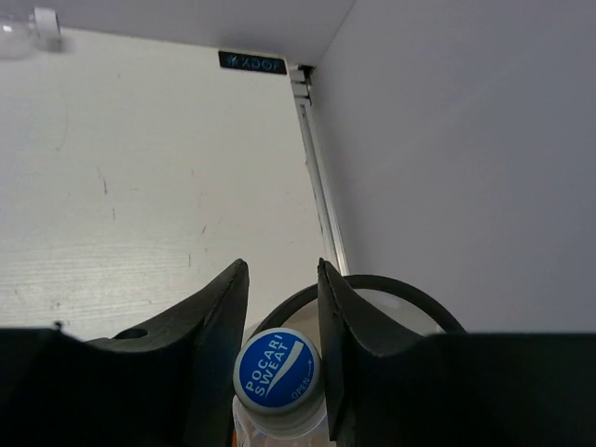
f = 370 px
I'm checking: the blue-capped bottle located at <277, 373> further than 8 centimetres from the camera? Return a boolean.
true
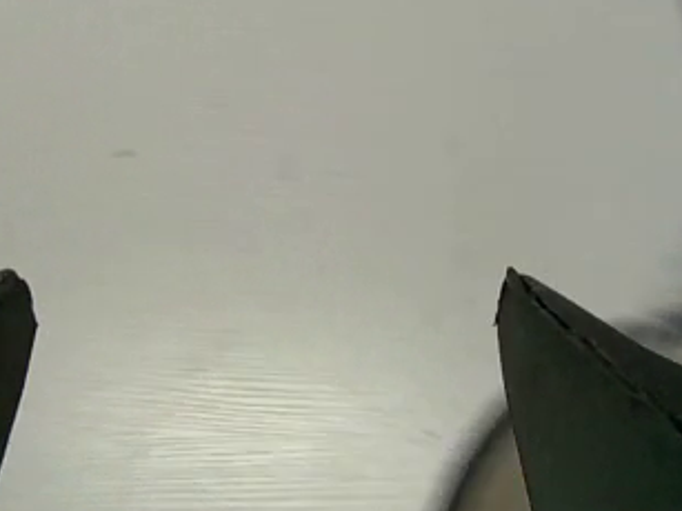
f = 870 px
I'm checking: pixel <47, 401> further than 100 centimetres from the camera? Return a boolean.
false
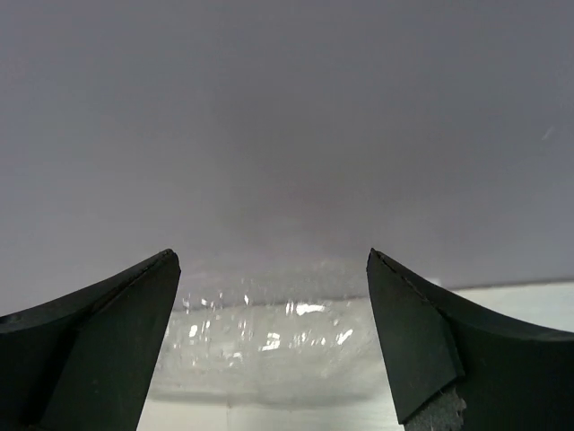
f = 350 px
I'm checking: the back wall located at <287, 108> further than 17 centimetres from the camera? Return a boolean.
false
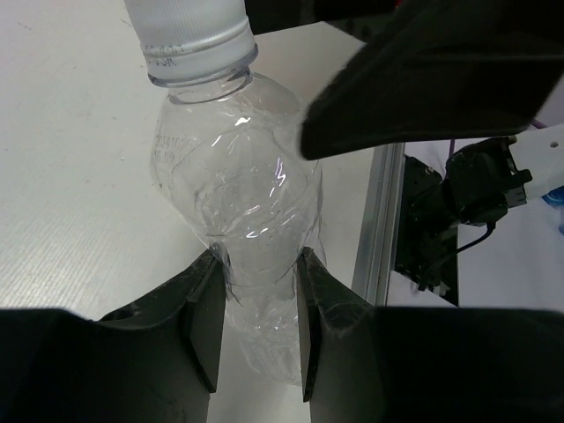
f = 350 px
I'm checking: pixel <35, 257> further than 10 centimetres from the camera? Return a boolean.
true
